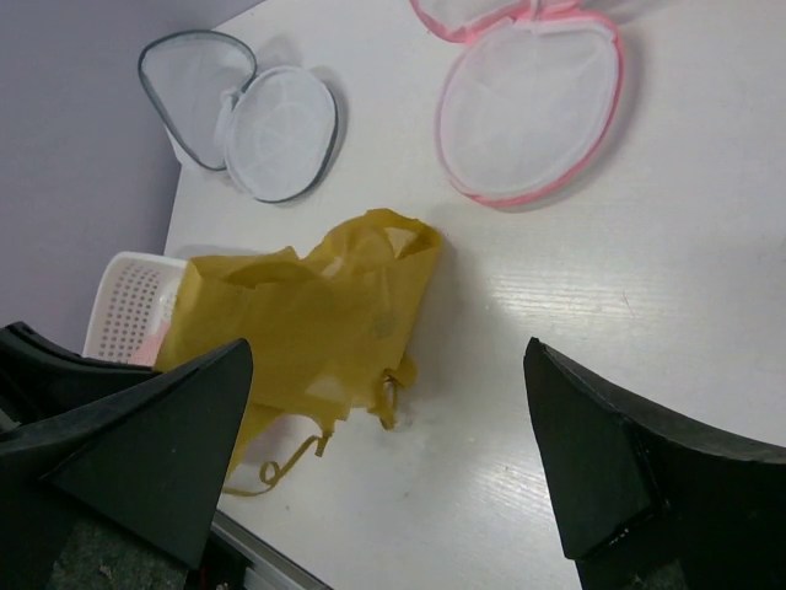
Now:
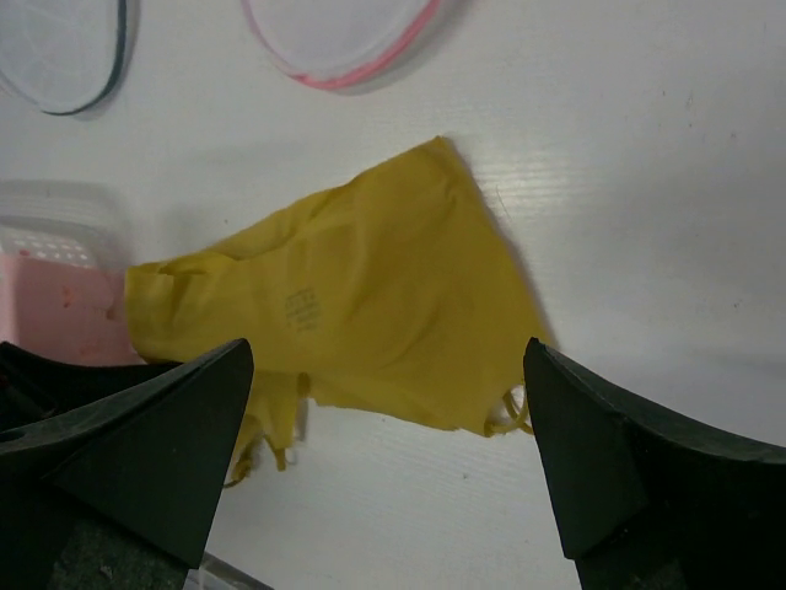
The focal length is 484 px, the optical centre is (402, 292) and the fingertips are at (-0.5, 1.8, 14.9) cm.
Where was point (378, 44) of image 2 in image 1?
[540, 181]
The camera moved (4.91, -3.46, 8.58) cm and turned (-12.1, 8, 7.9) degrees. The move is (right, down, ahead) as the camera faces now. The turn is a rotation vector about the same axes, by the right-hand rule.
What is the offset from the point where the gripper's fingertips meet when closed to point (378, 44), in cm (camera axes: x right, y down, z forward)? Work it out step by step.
Match in image 1: (540, 181)
Lens distortion: small
With the camera's turn undone = (540, 181) rotated by (12.1, -8, -7.9) degrees = (453, 57)
Shift in x = 453 - 378 = 75 px
Pixels from centre = 453 - 402 = 51 px
Depth = (focal length * move right - pixels from centre * move ahead) / shift = (484 * 4.91 - 51 * 8.58) / 75 = (2376.44 - 437.58) / 75 = 1938.86 / 75 = 25.9 cm
Right of the camera = (x - centre x) * depth / focal length = (378 - 402) * 25.9 / 484 = -1.3 cm
Down from the camera = (y - centre y) * depth / focal length = (44 - 292) * 25.9 / 484 = -13.3 cm
From the fingertips = (right, down, depth) - fingertips = (-1.3, -13.3, 25.9) - (-0.5, 1.8, 14.9) = (-0.8, -15.1, 11.0) cm
Between the fingers? no
